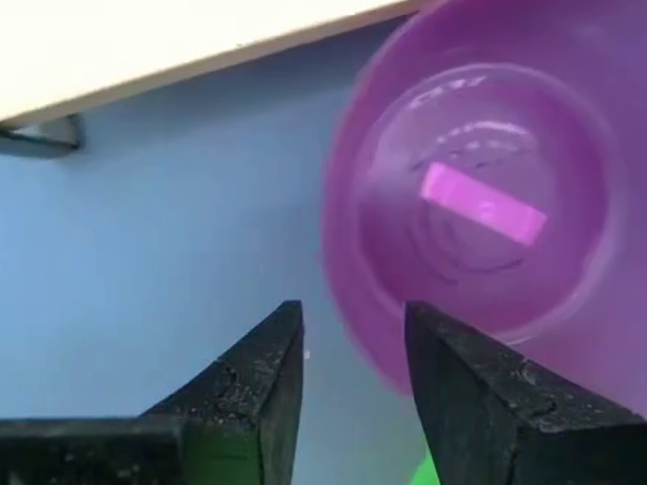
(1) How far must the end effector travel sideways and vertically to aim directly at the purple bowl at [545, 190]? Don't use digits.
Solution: Right by seven centimetres, up by two centimetres.
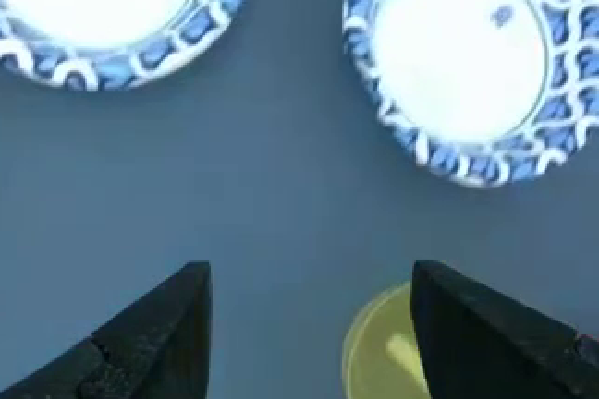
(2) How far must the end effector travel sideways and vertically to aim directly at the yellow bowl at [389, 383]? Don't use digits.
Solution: Right by eight centimetres, down by twenty centimetres.
